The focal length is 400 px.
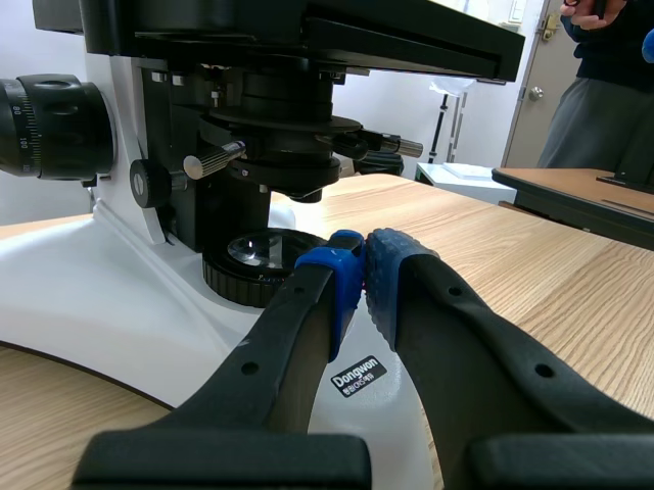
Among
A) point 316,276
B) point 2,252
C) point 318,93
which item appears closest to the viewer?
point 316,276

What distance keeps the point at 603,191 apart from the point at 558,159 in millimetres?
407

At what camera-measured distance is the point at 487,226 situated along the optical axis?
55.1 cm

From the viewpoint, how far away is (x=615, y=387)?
257 mm

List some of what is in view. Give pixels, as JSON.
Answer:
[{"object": "round glass lamp lens", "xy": [257, 248]}]

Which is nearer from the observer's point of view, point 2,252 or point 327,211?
point 2,252

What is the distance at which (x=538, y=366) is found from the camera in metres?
0.07

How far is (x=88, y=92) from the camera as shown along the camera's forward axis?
7.99 inches

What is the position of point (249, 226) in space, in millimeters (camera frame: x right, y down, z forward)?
(-44, -14, 217)

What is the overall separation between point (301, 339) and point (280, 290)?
0.056 ft

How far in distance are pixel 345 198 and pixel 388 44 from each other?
0.49 metres

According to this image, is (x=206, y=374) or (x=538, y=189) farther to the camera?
(x=538, y=189)

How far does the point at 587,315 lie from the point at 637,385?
89mm

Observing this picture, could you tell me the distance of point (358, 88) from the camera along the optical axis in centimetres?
212.1

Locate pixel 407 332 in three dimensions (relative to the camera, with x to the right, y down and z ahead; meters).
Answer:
(0.020, 0.021, 0.105)

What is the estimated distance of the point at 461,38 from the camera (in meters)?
0.13

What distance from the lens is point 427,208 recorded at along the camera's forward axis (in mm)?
595

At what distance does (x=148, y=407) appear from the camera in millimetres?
201
